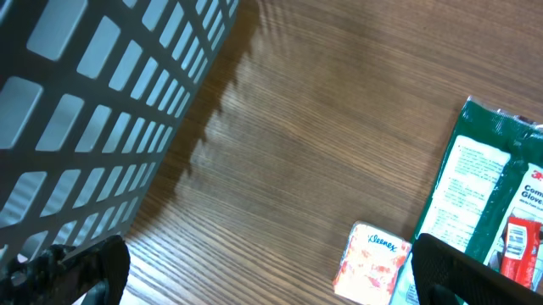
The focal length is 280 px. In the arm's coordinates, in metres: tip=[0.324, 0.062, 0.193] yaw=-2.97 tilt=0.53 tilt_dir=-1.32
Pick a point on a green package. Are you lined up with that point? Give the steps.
Green package: at (493, 158)
Where the gripper would land: (280, 198)
Offset right in the picture ~ 0.217 m
Offset up in the picture ~ 0.047 m
Picture right, in the arm's axes = (cos(yaw), sin(yaw)) = (cos(-2.97), sin(-2.97)) = (-0.985, -0.171)
Picture up, in the arm's axes = (-sin(yaw), cos(yaw)) = (0.171, -0.985)
Move = offset right * picture right + offset up * picture up = 0.217 * (-0.985, -0.171) + 0.047 * (0.171, -0.985) = (-0.206, -0.083) m
Goal = tip + move = (0.324, 0.062) + (-0.206, -0.083) = (0.118, -0.021) m
Length of the move = sqrt((-0.206)**2 + (-0.083)**2) = 0.222 m
Lined up (within 0.02 m)? 0.222 >= 0.02, so no
